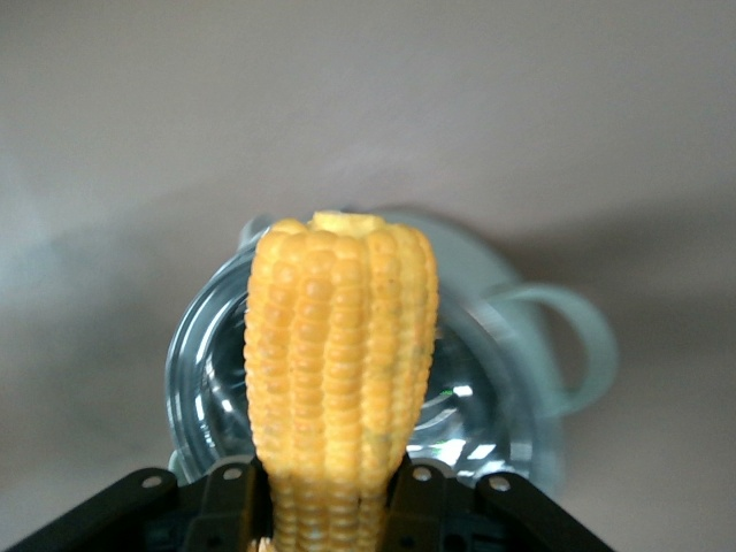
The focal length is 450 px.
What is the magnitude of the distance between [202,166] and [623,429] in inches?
15.99

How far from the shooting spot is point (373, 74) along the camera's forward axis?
0.332m

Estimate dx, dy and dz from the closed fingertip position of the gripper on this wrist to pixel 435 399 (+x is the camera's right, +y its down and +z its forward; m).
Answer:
(0.053, 0.020, 0.128)

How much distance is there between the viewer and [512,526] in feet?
0.323

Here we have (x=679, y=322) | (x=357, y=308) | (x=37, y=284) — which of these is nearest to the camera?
(x=357, y=308)

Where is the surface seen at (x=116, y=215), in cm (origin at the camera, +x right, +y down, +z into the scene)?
(-25.0, -6.1, 43.5)

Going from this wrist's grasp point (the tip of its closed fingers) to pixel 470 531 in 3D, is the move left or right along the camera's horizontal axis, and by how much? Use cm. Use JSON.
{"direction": "right", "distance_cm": 3.5}

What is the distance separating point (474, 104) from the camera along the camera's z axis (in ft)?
1.035

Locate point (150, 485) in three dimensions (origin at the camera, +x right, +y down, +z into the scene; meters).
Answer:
(-0.055, 0.051, 0.109)

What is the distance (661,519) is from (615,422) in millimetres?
86

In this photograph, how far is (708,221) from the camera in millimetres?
290

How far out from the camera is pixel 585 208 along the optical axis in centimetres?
31.0

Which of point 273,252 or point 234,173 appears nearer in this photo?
point 273,252

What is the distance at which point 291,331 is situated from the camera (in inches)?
4.18

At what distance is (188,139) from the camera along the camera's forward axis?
0.390 meters

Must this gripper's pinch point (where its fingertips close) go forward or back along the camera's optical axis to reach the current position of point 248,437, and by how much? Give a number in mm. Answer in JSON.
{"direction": "forward", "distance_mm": 142}

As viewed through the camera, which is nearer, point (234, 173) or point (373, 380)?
point (373, 380)

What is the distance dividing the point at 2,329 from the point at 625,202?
2.186ft

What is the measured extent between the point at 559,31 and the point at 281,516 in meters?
0.322

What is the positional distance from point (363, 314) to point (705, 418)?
0.334 metres

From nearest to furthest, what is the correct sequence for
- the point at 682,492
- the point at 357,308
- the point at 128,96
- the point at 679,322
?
1. the point at 357,308
2. the point at 679,322
3. the point at 682,492
4. the point at 128,96

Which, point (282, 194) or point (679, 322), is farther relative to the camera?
point (282, 194)

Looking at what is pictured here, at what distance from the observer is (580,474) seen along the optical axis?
1.159 ft

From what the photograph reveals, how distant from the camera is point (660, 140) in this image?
0.944 feet

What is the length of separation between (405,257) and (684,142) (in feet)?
0.901

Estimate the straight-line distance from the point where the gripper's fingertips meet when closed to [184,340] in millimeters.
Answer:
162

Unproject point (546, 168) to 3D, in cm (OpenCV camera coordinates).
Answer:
(12.4, -7.7, 31.2)
